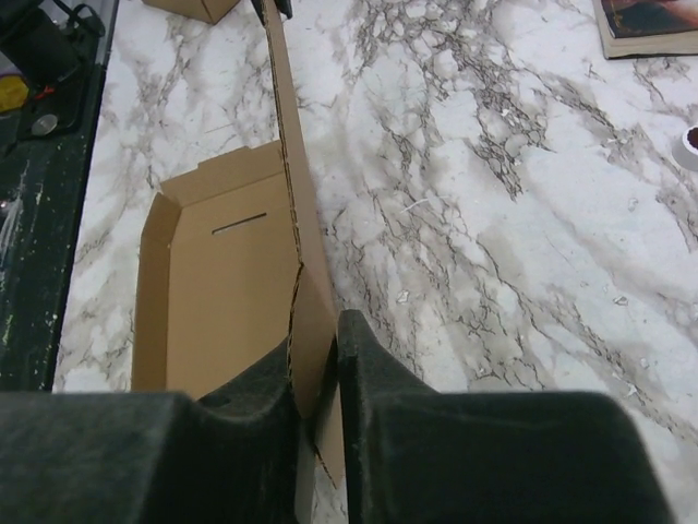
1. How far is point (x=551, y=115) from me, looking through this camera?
approx. 361 millimeters
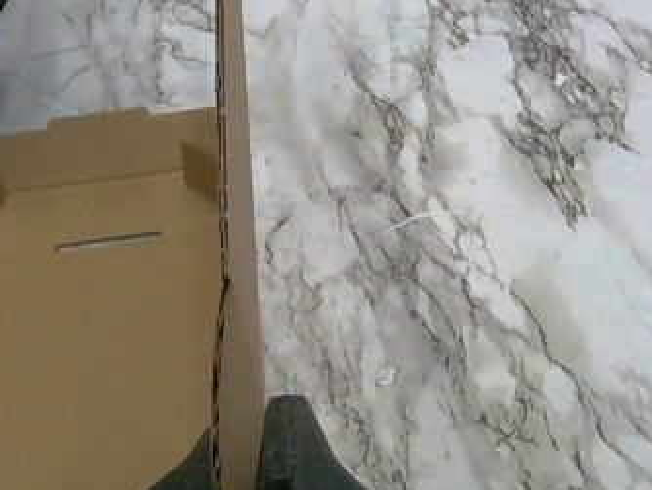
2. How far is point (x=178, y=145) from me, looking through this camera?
approx. 369 millimeters
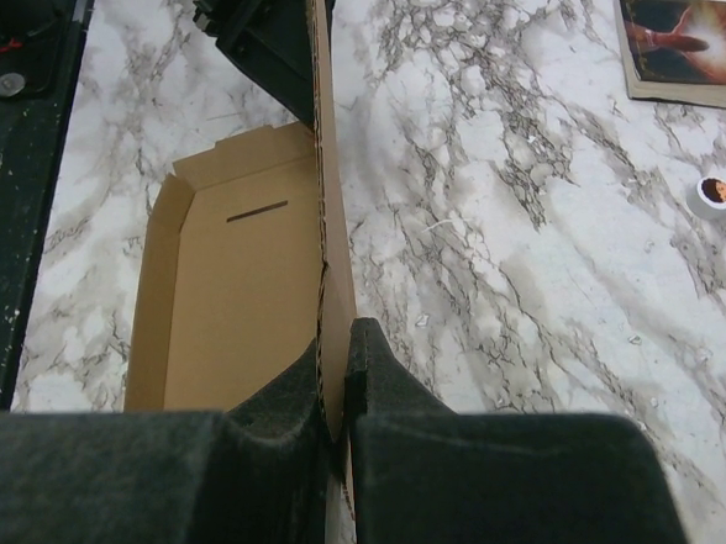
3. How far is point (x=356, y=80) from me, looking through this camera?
approx. 446 millimeters
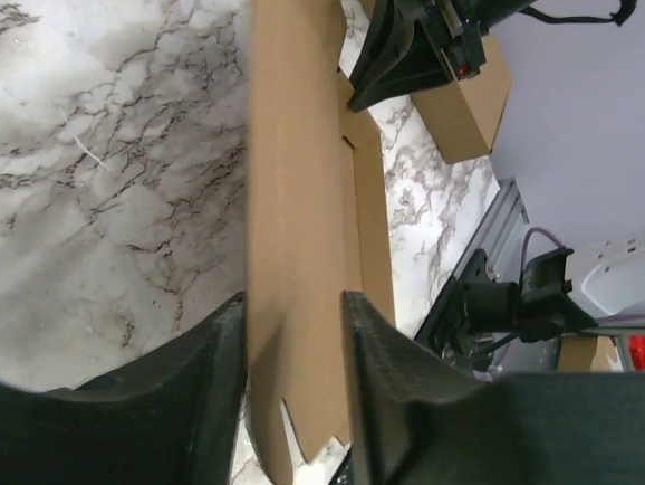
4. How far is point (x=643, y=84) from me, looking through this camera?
approx. 597 millimeters
